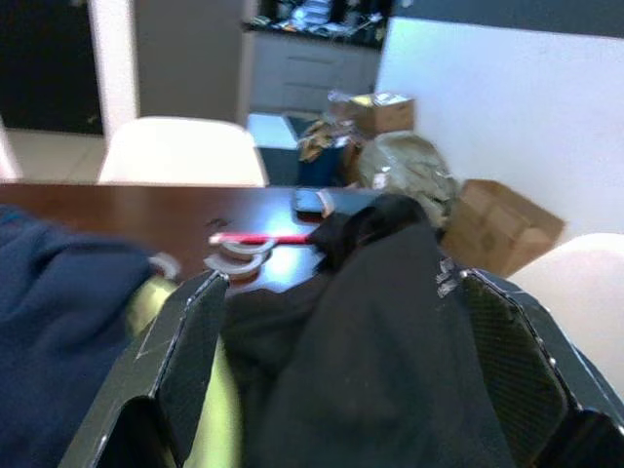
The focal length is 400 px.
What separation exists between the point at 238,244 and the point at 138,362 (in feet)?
1.53

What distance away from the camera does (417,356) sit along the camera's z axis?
0.19 meters

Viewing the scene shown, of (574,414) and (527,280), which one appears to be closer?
(574,414)

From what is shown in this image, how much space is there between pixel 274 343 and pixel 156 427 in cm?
14.4

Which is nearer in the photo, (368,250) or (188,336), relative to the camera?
(188,336)

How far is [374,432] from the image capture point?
15.9 cm

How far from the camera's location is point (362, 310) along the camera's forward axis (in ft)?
0.69

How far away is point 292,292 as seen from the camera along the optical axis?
25.4cm

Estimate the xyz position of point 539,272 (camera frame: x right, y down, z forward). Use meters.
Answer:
(0.344, 0.060, 0.607)

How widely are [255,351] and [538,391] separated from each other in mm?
156

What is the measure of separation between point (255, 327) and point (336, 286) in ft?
0.17

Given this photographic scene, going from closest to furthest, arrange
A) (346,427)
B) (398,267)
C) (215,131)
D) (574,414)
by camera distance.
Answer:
1. (574,414)
2. (346,427)
3. (398,267)
4. (215,131)

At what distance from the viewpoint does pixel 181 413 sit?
74mm

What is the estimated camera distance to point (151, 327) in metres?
0.08

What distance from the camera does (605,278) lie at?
52.8 centimetres

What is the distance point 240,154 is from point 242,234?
1.156ft

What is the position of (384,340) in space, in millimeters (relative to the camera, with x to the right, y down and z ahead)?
(34, 52, 193)

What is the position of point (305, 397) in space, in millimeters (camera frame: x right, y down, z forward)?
(-4, 72, 175)

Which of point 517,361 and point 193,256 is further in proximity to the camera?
point 193,256

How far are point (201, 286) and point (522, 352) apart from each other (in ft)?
0.23

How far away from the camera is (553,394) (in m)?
0.07

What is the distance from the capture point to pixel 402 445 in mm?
153

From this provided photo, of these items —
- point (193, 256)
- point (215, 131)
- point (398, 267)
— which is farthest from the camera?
point (215, 131)
